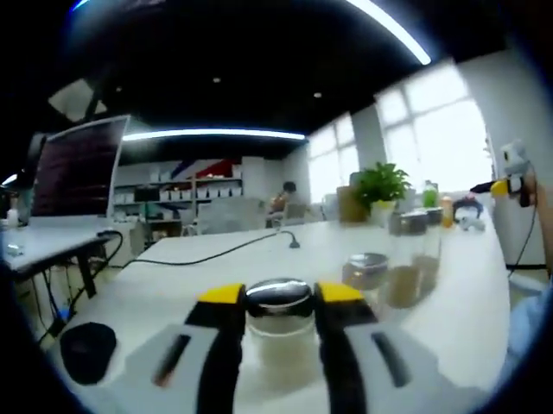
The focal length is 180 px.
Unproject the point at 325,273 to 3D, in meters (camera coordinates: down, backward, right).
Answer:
(0.139, -0.339, 0.088)

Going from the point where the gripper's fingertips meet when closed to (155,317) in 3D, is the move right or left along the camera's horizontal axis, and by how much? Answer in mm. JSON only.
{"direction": "left", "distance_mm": 172}

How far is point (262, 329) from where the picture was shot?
0.09 meters

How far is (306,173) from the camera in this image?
4688mm

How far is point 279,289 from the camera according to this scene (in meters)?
0.10

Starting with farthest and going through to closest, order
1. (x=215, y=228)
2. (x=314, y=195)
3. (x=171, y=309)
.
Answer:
1. (x=314, y=195)
2. (x=215, y=228)
3. (x=171, y=309)

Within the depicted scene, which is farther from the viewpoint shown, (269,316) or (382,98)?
(382,98)

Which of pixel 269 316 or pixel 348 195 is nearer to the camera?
pixel 269 316

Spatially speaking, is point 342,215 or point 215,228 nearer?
point 342,215

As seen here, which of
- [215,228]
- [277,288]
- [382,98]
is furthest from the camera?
[382,98]

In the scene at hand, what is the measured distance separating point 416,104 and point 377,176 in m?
2.09

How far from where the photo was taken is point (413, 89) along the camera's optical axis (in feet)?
5.61

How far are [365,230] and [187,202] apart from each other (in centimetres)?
477.6

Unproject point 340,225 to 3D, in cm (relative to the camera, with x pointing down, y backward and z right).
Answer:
(12.8, -107.7, 36.7)

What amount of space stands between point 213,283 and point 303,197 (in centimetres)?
462.8

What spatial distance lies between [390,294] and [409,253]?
5.7 cm

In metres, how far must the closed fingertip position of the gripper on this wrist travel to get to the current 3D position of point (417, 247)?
0.17

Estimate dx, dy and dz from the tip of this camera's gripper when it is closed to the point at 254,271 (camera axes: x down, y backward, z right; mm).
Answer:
(99, -262, -59)

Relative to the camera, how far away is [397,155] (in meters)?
2.27

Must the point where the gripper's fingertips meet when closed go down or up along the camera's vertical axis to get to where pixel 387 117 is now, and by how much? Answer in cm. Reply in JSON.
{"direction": "up", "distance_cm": 145.5}

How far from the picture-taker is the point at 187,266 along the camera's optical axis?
1.351ft

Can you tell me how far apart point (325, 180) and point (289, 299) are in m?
4.07

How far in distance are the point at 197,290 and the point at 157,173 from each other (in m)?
5.10

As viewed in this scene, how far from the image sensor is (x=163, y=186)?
4244 millimetres

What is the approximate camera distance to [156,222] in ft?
13.13

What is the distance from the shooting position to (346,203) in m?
1.15

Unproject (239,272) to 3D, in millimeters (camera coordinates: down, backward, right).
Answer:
(152, -375, -93)
